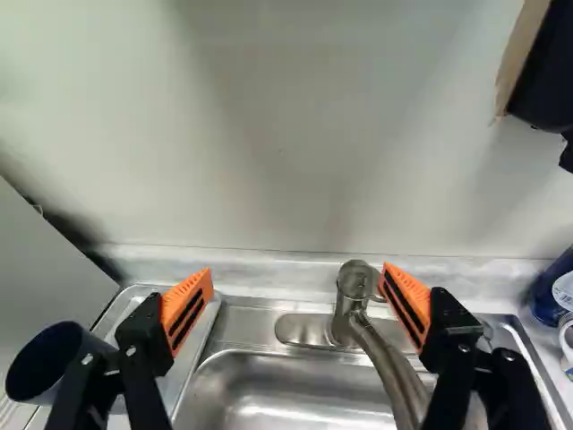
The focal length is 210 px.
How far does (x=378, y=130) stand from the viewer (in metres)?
0.25

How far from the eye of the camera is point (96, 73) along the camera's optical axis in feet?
0.78

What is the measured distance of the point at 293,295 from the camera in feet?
1.49

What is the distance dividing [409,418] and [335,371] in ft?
0.78

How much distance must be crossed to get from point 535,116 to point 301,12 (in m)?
0.24

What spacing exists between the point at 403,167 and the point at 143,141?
35.3cm

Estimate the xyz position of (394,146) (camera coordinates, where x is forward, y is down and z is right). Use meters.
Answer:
(0.261, -0.093, 0.121)

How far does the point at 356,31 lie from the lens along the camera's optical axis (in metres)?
0.19

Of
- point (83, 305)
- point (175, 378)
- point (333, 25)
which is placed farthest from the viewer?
point (83, 305)

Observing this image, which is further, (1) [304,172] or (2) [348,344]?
(2) [348,344]

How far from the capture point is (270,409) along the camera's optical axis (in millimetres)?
469

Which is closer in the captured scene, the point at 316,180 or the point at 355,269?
the point at 355,269

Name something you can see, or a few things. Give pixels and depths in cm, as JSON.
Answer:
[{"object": "cup", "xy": [56, 354], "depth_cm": 26.7}, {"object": "faucet", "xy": [355, 280], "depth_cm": 26.1}]

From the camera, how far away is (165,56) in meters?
0.22

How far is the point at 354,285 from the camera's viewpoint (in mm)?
264

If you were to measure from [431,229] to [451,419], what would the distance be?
320mm

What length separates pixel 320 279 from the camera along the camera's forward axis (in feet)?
1.40

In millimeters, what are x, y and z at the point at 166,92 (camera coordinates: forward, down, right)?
(247, -151, -150)
